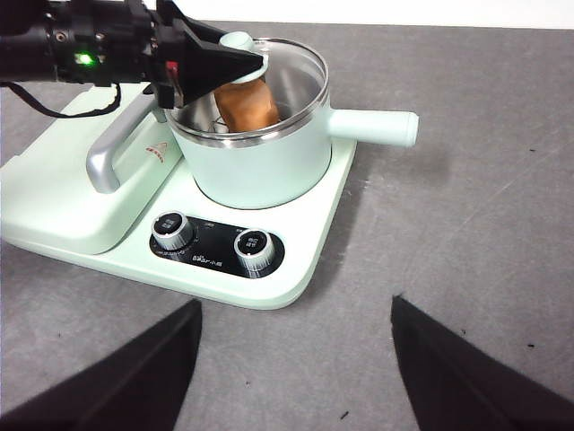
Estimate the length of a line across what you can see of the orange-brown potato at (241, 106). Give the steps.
Actual span ≈ 5.3 cm
Opposite edges: (220, 114), (273, 96)
Span in pixels = √((273 − 220)² + (114 − 96)²) = 56 px
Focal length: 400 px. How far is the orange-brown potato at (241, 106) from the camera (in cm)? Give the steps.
Distance = focal length × actual span ÷ span in pixels = 400 × 5.3 ÷ 56 = 37.9 cm
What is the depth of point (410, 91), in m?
0.58
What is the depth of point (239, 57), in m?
0.34
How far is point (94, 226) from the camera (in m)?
0.37
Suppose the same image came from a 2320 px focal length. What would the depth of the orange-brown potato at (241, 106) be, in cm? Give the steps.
Distance = focal length × actual span ÷ span in pixels = 2320 × 5.3 ÷ 56 = 219.6 cm
